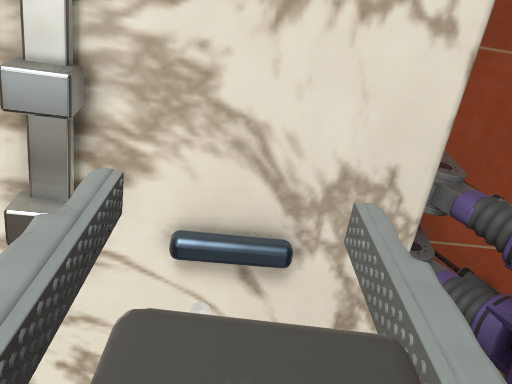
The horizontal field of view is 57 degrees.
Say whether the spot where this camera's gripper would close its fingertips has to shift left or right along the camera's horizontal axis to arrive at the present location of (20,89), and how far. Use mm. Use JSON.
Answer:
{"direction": "left", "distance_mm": 140}

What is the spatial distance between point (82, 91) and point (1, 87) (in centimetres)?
5.0

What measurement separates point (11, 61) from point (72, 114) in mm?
49

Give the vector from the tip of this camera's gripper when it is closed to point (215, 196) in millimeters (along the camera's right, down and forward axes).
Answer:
(-26, -2, 204)

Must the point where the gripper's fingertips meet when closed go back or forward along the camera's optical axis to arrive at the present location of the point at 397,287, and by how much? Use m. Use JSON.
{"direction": "back", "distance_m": 0.048}

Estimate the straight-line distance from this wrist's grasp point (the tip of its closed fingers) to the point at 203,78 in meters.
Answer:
0.187

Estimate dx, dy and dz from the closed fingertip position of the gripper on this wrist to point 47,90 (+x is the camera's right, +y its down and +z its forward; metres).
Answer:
(-0.123, -0.069, 0.125)

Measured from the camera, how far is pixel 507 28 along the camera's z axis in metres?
1.241

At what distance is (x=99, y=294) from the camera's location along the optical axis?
0.403 metres

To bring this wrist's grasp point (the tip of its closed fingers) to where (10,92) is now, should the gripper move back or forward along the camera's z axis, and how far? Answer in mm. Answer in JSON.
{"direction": "forward", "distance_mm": 124}

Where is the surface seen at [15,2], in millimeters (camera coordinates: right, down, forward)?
(-154, -121, 302)

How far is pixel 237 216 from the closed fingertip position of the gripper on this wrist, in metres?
0.214

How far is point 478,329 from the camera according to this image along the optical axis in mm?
861

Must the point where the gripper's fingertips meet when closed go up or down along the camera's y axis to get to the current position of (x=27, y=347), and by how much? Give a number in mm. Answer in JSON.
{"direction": "down", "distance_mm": 25}

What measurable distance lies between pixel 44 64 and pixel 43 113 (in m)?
0.032

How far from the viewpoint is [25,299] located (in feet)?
0.312

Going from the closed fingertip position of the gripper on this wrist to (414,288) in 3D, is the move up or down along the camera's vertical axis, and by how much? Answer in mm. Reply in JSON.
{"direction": "down", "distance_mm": 19}

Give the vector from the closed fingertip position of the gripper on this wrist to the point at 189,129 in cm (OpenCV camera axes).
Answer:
(-4.3, -5.2, 17.9)

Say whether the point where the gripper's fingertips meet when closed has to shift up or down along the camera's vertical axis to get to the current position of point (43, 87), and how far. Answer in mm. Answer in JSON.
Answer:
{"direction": "up", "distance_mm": 70}

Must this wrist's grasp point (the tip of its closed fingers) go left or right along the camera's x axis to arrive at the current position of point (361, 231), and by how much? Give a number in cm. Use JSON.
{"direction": "right", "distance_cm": 4.1}
